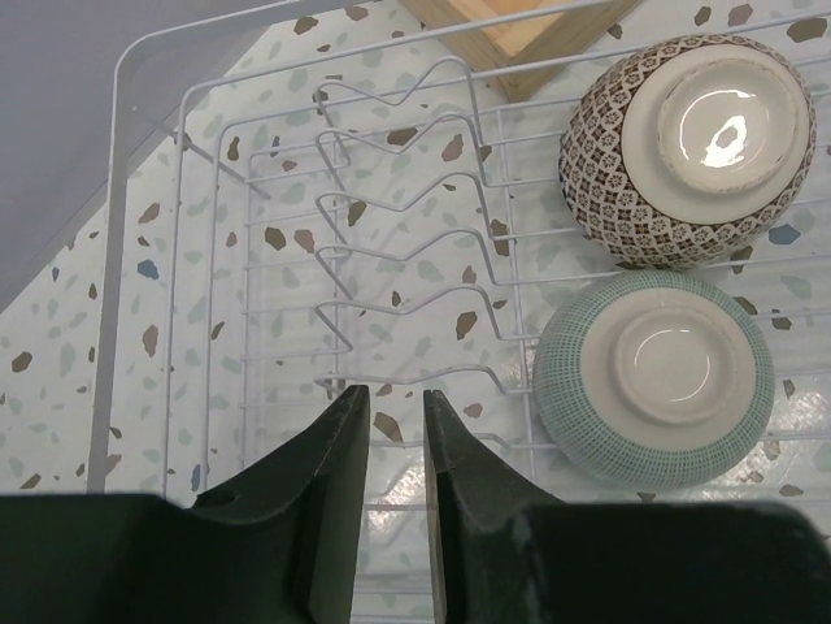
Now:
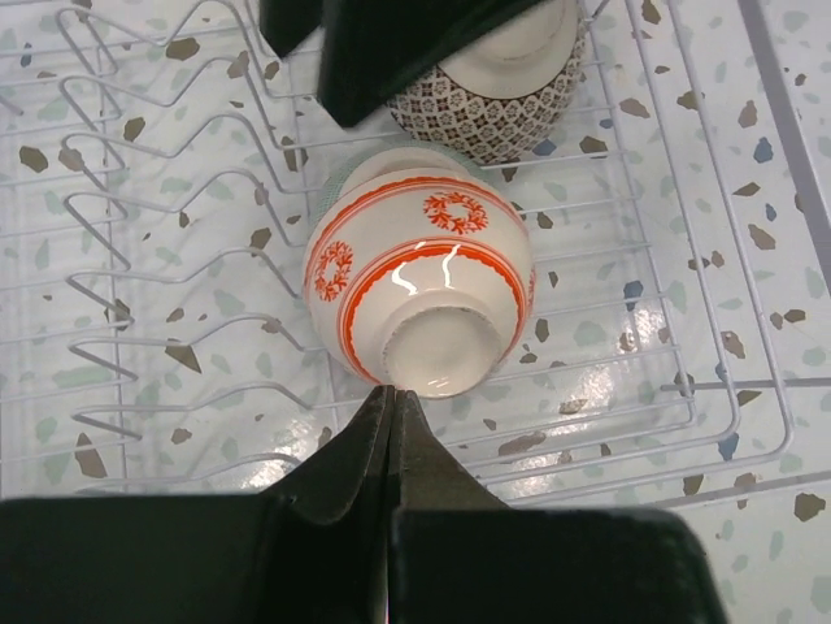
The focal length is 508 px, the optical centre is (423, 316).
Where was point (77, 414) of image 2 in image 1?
hidden
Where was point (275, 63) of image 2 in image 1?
[488, 146]
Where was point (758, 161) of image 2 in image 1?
out of view
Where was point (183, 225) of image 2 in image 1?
[395, 304]
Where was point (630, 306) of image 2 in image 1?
out of view
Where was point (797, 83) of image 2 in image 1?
out of view
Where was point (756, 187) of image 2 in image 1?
out of view
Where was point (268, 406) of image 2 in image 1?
hidden
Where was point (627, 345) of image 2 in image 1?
out of view
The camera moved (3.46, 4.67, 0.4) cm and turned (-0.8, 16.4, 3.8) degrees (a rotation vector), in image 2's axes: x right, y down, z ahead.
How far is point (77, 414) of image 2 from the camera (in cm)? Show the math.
Match in image 1: hidden, so can't triangulate
Depth by eye: about 27.9 cm
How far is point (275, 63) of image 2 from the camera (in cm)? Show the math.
Match in image 1: (488, 146)
Lens distortion: small
Corrected for the turn = (488, 146) rotated by (0.8, -16.4, -3.8) degrees = (330, 138)
Parallax in y = 138 - 63 = 75 px
Pixels from centre = 138 - 316 = -178 px
Depth = (focal length * move down - pixels from centre * move ahead) / parallax = (508 * 4.67 - (-178) * 0.4) / 75 = (2372.36 - (-71.2)) / 75 = 2443.56 / 75 = 32.6 cm
